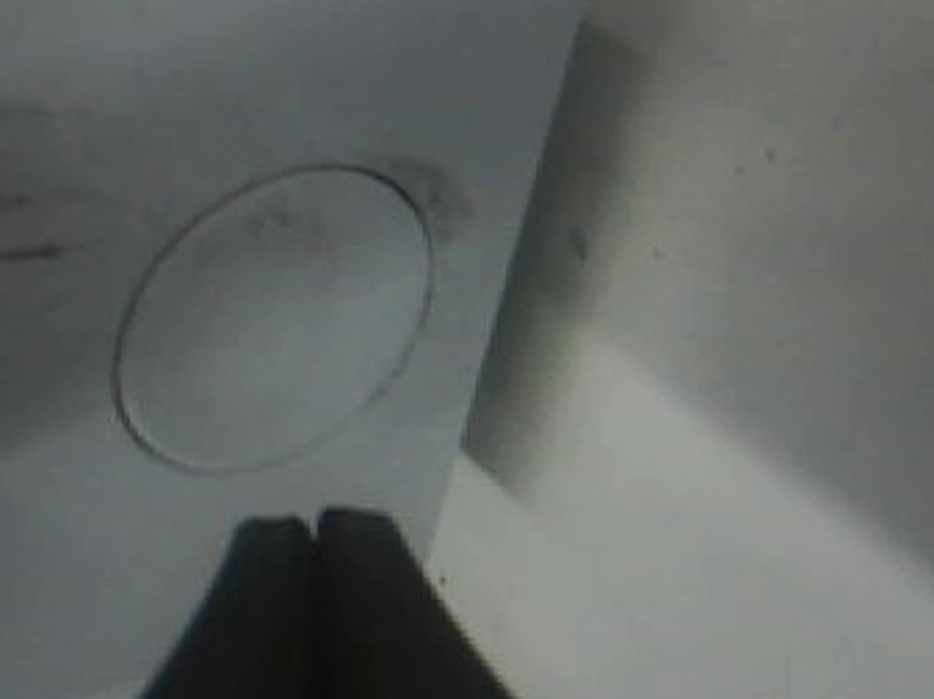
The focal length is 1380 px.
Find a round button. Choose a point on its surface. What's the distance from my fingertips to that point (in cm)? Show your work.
Where the fingertips would meet: at (305, 616), depth ≈ 12.0 cm
Round button: at (272, 321), depth ≈ 14.2 cm
Forward = object depth − fingertip depth = 14.2 − 12.0 = 2.2 cm
Right of the fingertips ≈ -0.3 cm
Down from the fingertips ≈ -2.5 cm
Total distance = √(forward² + right² + down²) = √(2.2² + (-0.3)² + (-2.5)²) = 3.3 cm
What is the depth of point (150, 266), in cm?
13.0
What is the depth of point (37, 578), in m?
0.144
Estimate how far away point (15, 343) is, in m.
0.127
